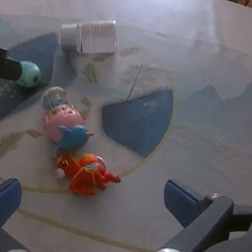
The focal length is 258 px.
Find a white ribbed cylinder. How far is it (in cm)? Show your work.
Pixel: (89, 37)
Edge pixels: (60, 38), (116, 37)
Size in the image = √((116 − 60)² + (38 − 37)²) = 56 px
True size ≈ 6.9 cm
Depth = focal length × true size / size in the image = 258 × 6.9 / 56 = 31.8 cm
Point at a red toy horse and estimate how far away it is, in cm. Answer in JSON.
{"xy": [87, 171], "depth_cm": 20.8}
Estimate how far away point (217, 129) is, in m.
0.246
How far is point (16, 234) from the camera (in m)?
0.192
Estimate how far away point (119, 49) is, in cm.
33.0
